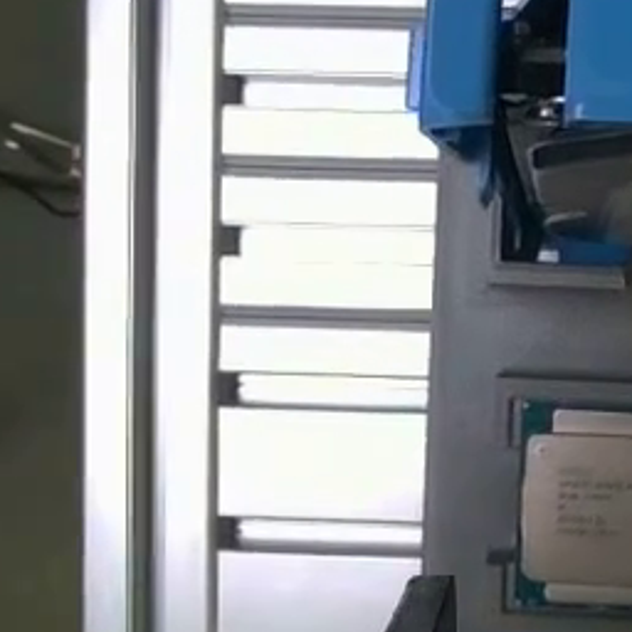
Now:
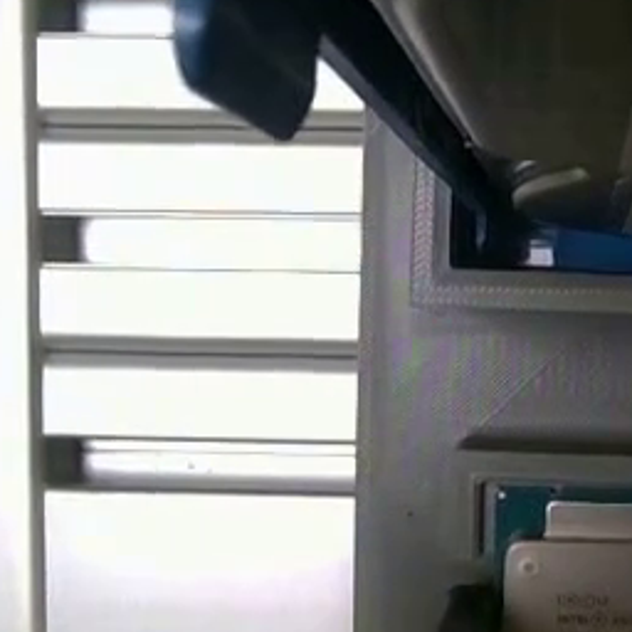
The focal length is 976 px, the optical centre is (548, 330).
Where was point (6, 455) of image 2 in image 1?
[193, 384]
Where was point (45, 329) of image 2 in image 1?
[222, 300]
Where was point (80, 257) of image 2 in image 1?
[239, 253]
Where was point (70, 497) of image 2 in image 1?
[235, 412]
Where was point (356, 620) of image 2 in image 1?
[426, 492]
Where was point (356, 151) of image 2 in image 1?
[432, 185]
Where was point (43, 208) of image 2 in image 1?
[223, 220]
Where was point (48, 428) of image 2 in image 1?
[222, 366]
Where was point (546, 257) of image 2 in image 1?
[554, 256]
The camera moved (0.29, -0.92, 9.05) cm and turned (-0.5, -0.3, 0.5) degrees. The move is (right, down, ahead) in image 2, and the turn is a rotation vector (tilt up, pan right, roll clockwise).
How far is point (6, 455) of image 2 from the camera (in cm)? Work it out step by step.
In image 1: (193, 384)
Lens distortion: too large to triangulate
Estimated depth: about 17.5 cm
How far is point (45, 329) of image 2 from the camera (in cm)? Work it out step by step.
In image 1: (222, 300)
Lens distortion: small
Corrected for the turn = (222, 300) rotated by (0.5, 0.3, -0.5) degrees = (227, 294)
Shift in x = 227 - 45 = 182 px
Pixels from centre = 227 - 548 = -321 px
Depth = (focal length * move right - pixels from centre * move ahead) / shift = (976 * 0.29 - (-321) * 9.05) / 182 = (283.04 - (-2905.05)) / 182 = 3188.09 / 182 = 17.5 cm
